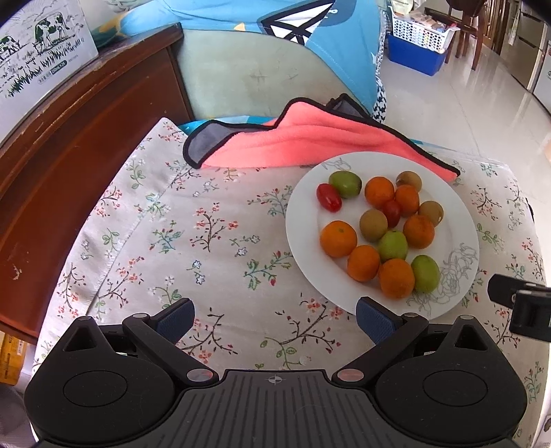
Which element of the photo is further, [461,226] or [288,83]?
[288,83]

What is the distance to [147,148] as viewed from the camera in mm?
308

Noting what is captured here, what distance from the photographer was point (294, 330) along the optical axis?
20.0cm

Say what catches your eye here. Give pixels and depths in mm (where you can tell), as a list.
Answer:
- wooden cabinet (69,145): 204 mm
- milk carton box (38,55)
- white plate (300,221): 243 mm

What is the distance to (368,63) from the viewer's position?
272 millimetres

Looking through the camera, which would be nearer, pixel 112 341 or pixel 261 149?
pixel 112 341

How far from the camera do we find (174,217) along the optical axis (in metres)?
0.279

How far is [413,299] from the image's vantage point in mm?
191

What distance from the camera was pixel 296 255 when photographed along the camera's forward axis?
22.1 centimetres

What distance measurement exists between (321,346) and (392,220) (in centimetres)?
13.3

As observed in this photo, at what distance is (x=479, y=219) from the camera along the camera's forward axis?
0.789 feet

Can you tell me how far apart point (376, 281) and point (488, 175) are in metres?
0.272

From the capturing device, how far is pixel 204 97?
1.284 feet

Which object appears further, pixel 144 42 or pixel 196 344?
pixel 144 42

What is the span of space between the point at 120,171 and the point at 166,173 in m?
0.065

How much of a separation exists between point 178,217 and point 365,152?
0.764 feet

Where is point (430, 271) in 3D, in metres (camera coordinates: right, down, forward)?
(0.127, 0.027, 0.184)

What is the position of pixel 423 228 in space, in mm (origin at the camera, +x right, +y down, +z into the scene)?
(133, -9, 206)
